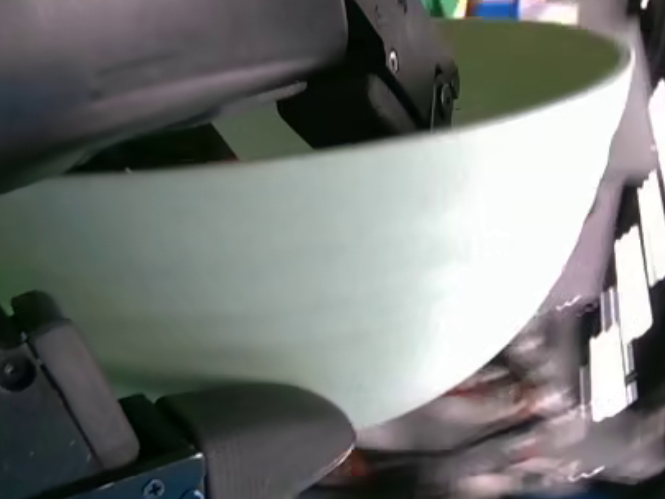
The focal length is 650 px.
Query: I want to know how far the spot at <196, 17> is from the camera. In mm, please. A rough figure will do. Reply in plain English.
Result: Close to 57 mm.
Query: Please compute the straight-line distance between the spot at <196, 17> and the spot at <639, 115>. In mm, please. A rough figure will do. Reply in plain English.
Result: approx 1537 mm
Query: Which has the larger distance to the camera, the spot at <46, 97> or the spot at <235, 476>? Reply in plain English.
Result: The spot at <235, 476>, it's more distant.
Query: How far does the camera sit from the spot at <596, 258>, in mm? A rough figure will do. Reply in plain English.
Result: Roughly 4985 mm from the viewpoint.
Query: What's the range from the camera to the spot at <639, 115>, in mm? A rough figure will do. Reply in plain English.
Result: It's roughly 1398 mm from the lens.
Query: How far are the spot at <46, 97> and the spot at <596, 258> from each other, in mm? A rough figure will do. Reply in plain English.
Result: Straight line: 5364 mm.
